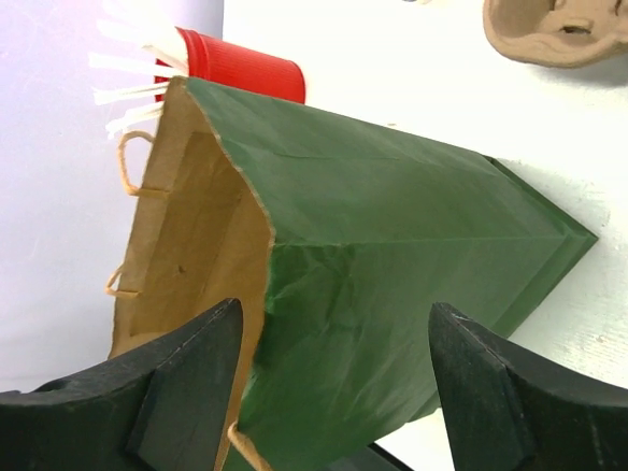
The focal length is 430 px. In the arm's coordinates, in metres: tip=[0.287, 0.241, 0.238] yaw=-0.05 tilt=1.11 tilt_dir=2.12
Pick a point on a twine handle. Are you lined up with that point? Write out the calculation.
Twine handle: at (240, 441)
Where the gripper would land if lowered straight down: (333, 309)
Gap right in the picture ≈ -0.017 m
Gap up in the picture ≈ -0.045 m
Picture right, in the arm's axes = (cos(yaw), sin(yaw)) = (cos(-0.05), sin(-0.05)) = (0.999, -0.050)
Picture up, in the arm's axes = (-sin(yaw), cos(yaw)) = (0.050, 0.999)
Move = gap right × picture right + gap up × picture up = -0.017 × (0.999, -0.050) + (-0.045) × (0.050, 0.999) = (-0.019, -0.044) m
Target = tip + move = (0.287, 0.241) + (-0.019, -0.044) = (0.268, 0.197) m
Length of the move = √((-0.019)² + (-0.044)²) = 0.048 m
Lined up (within 0.02 m)? 0.048 ≥ 0.02, so no
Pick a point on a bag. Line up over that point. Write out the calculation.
Bag: at (338, 223)
Where the gripper would land if lowered straight down: (333, 309)
Gap right in the picture ≈ 0.000 m
Gap up in the picture ≈ 0.030 m
Picture right, in the arm's axes = (cos(yaw), sin(yaw)) = (cos(-0.05), sin(-0.05)) = (0.999, -0.050)
Picture up, in the arm's axes = (-sin(yaw), cos(yaw)) = (0.050, 0.999)
Move = gap right × picture right + gap up × picture up = 0.000 × (0.999, -0.050) + 0.030 × (0.050, 0.999) = (0.002, 0.030) m
Target = tip + move = (0.287, 0.241) + (0.002, 0.030) = (0.289, 0.271) m
Length of the move = √(0.002² + 0.030²) = 0.030 m
Lined up already (within 0.02 m)? 0.030 ≥ 0.02, so no
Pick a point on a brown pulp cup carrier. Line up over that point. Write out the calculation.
Brown pulp cup carrier: at (527, 24)
Where the gripper would land if lowered straight down: (333, 309)
Gap right in the picture ≈ -0.028 m (measured in the arm's xy plane; from this camera angle, the point appears right of the landing spot)
Gap up in the picture ≈ 0.181 m
Picture right, in the arm's axes = (cos(yaw), sin(yaw)) = (cos(-0.05), sin(-0.05)) = (0.999, -0.050)
Picture up, in the arm's axes = (-sin(yaw), cos(yaw)) = (0.050, 0.999)
Move = gap right × picture right + gap up × picture up = -0.028 × (0.999, -0.050) + 0.181 × (0.050, 0.999) = (-0.019, 0.182) m
Target = tip + move = (0.287, 0.241) + (-0.019, 0.182) = (0.268, 0.423) m
Length of the move = √((-0.019)² + 0.182²) = 0.183 m
Lined up already (within 0.02 m)? 0.183 ≥ 0.02, so no
